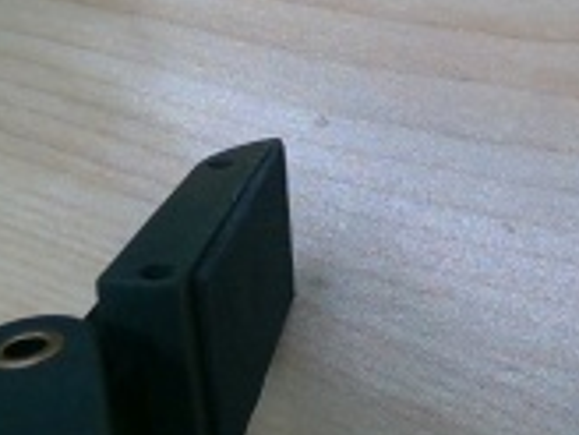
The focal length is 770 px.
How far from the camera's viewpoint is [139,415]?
7.1cm

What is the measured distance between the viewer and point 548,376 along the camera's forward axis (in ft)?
0.33

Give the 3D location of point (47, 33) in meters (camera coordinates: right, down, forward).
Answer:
(-0.040, -0.031, 0.139)

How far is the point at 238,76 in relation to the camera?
12.9 cm

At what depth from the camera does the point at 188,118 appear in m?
0.13

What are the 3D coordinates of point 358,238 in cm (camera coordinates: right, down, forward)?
(1.0, 0.3, 11.4)

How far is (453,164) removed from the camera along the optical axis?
0.12 m

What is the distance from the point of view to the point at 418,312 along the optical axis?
107mm

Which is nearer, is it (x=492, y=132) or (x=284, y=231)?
(x=284, y=231)

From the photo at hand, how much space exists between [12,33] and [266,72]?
4.4 cm

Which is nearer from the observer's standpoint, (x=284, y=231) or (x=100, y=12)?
(x=284, y=231)

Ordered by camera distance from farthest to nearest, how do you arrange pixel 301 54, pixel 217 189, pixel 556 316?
pixel 301 54 → pixel 556 316 → pixel 217 189

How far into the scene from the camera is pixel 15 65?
13.7 cm

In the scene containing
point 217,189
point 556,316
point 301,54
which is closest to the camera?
point 217,189

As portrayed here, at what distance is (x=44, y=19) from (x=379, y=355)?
0.08 meters

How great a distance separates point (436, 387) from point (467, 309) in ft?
0.04

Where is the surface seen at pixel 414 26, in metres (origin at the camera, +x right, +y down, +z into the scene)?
(0.021, -0.033, 0.128)

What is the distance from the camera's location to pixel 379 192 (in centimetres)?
11.6

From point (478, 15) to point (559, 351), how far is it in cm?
5.9

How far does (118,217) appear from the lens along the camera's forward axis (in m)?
0.12

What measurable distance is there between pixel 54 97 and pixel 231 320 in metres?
0.07

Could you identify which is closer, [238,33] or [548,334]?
[548,334]

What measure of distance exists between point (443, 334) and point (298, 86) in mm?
47
